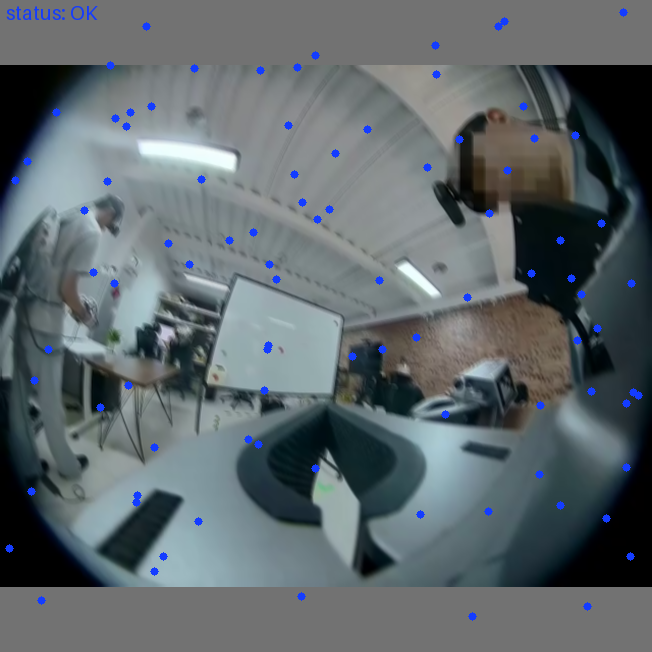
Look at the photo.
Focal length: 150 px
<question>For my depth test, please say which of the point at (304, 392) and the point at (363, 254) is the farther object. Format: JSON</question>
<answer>{"answer": "point at (363, 254)"}</answer>
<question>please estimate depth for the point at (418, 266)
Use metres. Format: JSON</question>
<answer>{"answer_m": 3.10}</answer>
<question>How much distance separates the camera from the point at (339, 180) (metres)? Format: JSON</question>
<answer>{"answer_m": 1.65}</answer>
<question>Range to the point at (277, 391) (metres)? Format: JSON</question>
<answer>{"answer_m": 1.45}</answer>
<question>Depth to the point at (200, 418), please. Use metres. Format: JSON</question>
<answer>{"answer_m": 2.00}</answer>
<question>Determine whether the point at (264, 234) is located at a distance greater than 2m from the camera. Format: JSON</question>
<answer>{"answer": true}</answer>
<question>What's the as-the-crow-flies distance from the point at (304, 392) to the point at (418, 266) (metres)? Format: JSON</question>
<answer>{"answer_m": 3.40}</answer>
